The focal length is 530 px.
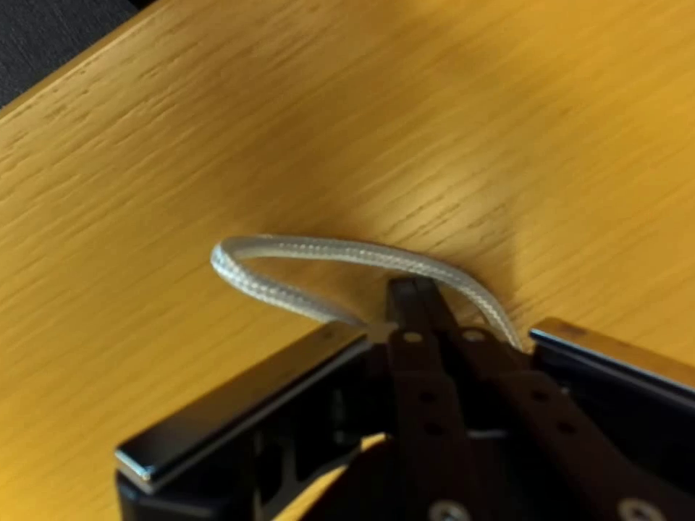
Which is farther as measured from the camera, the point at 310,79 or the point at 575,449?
the point at 310,79

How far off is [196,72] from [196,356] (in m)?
0.088

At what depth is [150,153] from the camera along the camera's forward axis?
158 mm

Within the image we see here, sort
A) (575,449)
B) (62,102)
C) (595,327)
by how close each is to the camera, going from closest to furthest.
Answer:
1. (575,449)
2. (62,102)
3. (595,327)

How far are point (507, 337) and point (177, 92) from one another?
128 mm

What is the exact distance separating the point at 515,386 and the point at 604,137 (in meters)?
0.103

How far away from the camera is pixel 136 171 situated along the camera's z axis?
0.159 m

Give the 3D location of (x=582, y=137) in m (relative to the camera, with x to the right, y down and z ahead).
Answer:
(0.072, -0.038, 0.168)

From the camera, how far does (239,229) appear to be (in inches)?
6.46

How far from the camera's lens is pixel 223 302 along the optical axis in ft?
0.551

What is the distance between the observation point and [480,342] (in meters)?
0.125

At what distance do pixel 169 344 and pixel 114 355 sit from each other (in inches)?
0.71

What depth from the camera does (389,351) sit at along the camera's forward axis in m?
0.119

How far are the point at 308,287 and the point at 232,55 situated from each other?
2.90 inches

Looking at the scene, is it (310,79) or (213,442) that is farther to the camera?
(310,79)

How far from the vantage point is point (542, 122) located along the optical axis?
0.166 metres

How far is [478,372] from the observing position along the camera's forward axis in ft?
0.363

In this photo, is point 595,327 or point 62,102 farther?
point 595,327

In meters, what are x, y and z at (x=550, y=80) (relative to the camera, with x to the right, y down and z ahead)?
(0.061, -0.055, 0.164)

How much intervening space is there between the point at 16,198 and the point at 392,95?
0.118 m

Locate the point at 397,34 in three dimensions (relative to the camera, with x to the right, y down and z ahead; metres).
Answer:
(0.015, -0.067, 0.158)

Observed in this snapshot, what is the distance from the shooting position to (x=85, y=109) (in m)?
0.155

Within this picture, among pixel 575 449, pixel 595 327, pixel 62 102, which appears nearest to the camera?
pixel 575 449
